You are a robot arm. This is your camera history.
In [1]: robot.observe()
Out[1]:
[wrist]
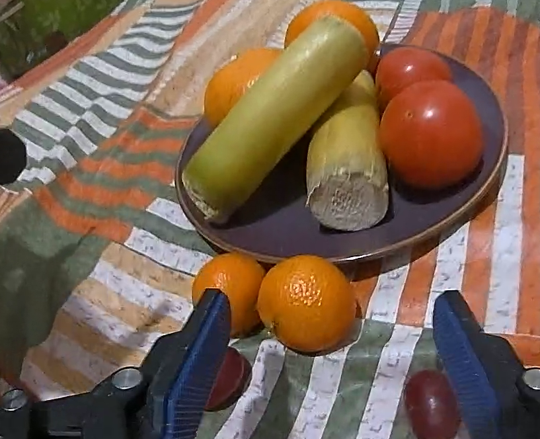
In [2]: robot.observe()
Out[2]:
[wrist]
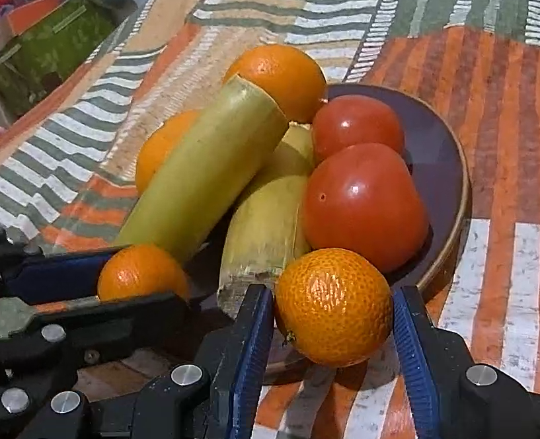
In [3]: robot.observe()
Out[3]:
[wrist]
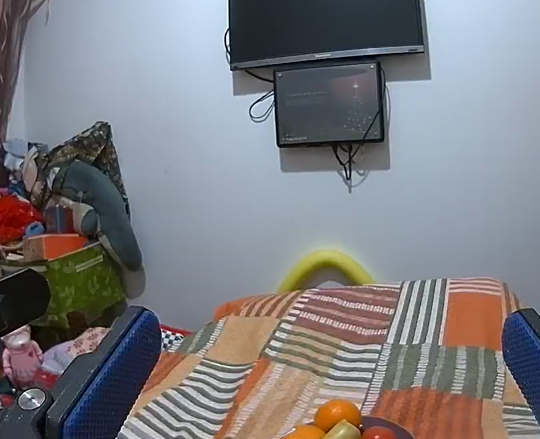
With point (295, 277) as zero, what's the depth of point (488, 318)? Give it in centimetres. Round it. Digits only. -92
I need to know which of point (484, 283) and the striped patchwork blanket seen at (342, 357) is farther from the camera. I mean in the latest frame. point (484, 283)
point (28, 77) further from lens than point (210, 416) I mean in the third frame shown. yes
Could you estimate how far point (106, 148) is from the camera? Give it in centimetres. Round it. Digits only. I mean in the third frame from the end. 31
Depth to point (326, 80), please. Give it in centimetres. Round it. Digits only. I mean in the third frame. 137
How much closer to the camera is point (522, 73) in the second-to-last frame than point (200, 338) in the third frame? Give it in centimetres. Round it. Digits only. 56
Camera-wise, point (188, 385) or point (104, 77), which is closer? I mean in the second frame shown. point (188, 385)
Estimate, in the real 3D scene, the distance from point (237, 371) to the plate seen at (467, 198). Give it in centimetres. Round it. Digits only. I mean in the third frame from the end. 12
